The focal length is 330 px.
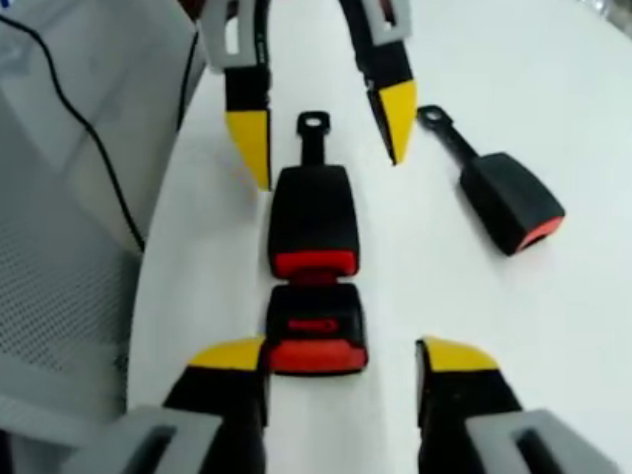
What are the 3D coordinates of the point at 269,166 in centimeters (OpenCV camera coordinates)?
(-2.5, -3.7, 16.8)

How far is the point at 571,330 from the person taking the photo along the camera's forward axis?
0.158 metres

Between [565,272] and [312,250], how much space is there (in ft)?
0.586

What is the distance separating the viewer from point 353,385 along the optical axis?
15.8cm

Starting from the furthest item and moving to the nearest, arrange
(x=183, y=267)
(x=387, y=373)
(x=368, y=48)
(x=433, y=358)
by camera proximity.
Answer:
(x=183, y=267)
(x=387, y=373)
(x=368, y=48)
(x=433, y=358)

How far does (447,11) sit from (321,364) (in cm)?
56.4

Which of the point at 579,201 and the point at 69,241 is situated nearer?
the point at 69,241

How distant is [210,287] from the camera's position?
0.190 m

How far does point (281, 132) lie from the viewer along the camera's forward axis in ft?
0.846

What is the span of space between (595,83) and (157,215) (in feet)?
1.982

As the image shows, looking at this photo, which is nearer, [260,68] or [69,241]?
[260,68]

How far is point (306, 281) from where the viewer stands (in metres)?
0.169

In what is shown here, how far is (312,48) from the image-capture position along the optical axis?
0.339 metres

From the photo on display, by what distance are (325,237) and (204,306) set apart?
0.084 metres

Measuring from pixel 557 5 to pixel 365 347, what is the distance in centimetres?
109.2

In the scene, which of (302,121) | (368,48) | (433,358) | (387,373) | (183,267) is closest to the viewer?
(433,358)

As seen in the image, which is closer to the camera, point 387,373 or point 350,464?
point 350,464

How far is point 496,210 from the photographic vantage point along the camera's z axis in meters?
0.185

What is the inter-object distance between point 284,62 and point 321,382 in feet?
1.040

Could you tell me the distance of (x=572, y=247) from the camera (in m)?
0.188

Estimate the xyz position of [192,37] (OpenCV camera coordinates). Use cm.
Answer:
(-15.9, -24.3, 32.9)

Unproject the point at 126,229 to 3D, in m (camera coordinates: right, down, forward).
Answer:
(-0.148, -0.002, 0.224)

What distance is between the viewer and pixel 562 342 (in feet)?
0.509
